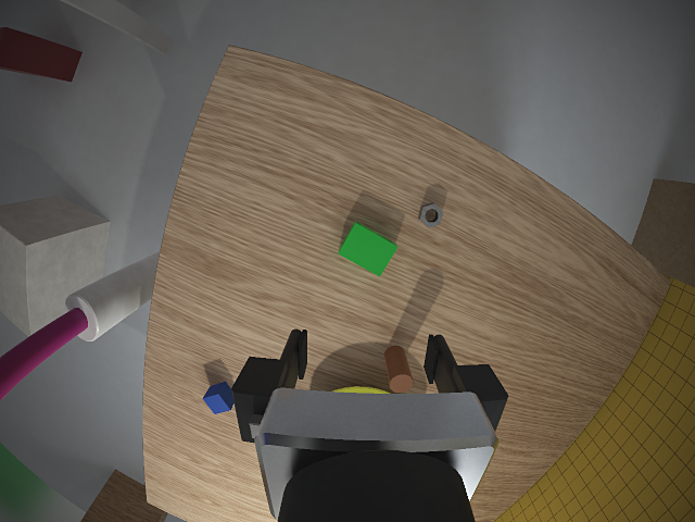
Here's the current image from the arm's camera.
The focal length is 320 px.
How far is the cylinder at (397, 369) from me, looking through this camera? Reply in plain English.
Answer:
The cylinder at (397, 369) sits 37.0 centimeters from the camera.
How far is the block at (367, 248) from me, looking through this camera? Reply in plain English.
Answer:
The block at (367, 248) sits 37.0 centimeters from the camera.
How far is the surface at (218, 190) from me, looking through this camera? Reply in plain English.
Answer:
The surface at (218, 190) sits 37.4 centimeters from the camera.
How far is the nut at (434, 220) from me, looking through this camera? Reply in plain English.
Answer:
The nut at (434, 220) sits 37.4 centimeters from the camera.
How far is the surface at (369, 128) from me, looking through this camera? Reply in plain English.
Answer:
The surface at (369, 128) sits 35.4 centimeters from the camera.
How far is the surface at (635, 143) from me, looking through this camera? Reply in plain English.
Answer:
The surface at (635, 143) sits 114.7 centimeters from the camera.
